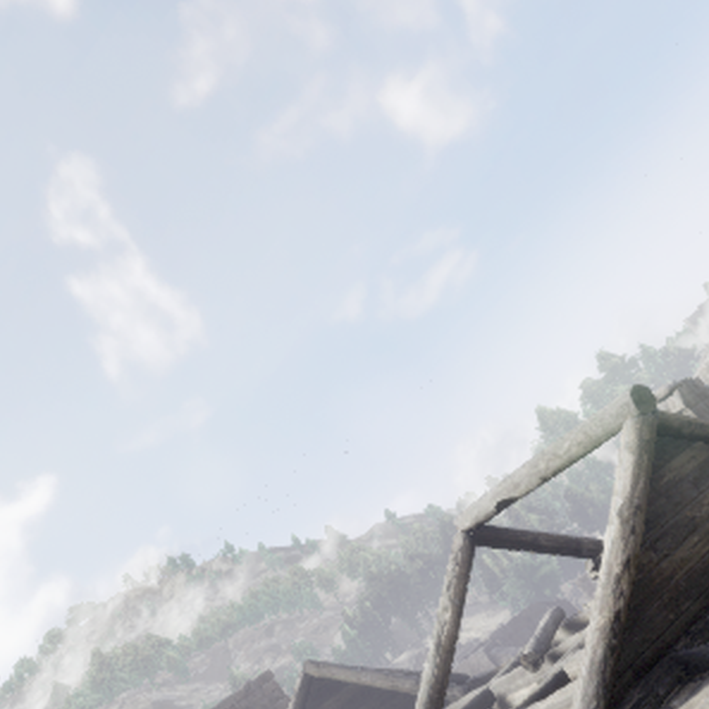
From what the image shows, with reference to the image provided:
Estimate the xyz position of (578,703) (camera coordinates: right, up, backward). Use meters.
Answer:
(2.42, -3.82, -8.16)

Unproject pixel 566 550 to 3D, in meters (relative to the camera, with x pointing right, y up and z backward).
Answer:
(4.22, -4.02, -15.46)

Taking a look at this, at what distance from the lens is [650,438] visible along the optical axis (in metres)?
10.7

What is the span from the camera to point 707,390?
18.6m

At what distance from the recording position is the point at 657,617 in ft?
30.3

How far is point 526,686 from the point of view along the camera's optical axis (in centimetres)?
1720

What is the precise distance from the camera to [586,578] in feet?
142

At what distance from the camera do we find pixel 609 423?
1127 centimetres

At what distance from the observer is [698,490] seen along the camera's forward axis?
10.9m

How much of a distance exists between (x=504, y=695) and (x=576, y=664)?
5.47 meters

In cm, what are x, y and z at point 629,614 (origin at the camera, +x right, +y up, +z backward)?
(321, -313, -907)

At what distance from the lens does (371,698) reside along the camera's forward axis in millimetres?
21451

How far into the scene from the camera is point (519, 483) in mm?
13040
